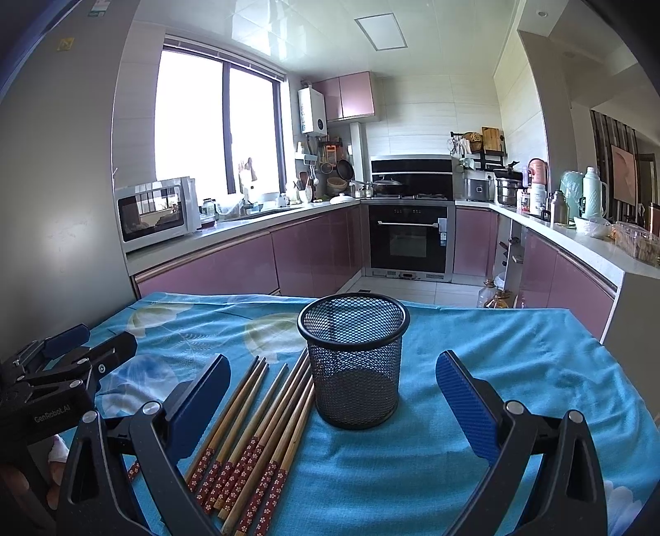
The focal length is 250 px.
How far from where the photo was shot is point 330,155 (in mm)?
2445

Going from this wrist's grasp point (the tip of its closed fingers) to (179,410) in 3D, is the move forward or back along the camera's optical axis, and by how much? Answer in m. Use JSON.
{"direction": "back", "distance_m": 0.062}

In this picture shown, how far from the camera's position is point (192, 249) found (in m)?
0.76

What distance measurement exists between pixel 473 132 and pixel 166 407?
2.81m

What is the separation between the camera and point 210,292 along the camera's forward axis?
0.84 m

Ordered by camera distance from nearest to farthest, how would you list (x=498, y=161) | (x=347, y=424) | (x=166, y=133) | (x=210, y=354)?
(x=347, y=424) < (x=210, y=354) < (x=166, y=133) < (x=498, y=161)

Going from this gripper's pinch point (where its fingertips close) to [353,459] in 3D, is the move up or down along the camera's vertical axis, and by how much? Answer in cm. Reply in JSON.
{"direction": "down", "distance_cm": 9.4}

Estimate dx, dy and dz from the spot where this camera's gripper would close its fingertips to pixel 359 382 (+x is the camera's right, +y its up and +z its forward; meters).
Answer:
(0.020, -0.033, 0.043)

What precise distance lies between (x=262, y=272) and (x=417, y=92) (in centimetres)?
243.1

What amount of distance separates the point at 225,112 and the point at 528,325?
6.775ft

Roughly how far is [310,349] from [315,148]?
2.58 m

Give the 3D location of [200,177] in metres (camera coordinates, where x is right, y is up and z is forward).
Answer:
(-0.854, 0.711, 1.395)

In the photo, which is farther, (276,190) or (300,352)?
(276,190)

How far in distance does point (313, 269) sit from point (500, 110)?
2.45m

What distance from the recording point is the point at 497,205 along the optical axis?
1446 mm

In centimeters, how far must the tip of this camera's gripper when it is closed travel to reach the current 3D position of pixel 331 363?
4.3

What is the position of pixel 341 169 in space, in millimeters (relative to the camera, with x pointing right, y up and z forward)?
(112, 1247, 2518)

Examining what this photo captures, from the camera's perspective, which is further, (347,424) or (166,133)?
(166,133)

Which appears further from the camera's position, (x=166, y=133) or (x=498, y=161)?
(x=498, y=161)

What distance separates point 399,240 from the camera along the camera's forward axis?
7.212ft

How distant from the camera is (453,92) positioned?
1.80 m

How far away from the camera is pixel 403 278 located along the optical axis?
91.10 inches

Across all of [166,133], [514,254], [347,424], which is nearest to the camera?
[347,424]

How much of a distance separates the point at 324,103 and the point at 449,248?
76.28 inches

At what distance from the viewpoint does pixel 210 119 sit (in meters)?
1.34

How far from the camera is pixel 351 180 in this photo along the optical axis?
2.56 metres

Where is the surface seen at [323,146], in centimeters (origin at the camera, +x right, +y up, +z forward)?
(-8.1, 147.1, 238.9)
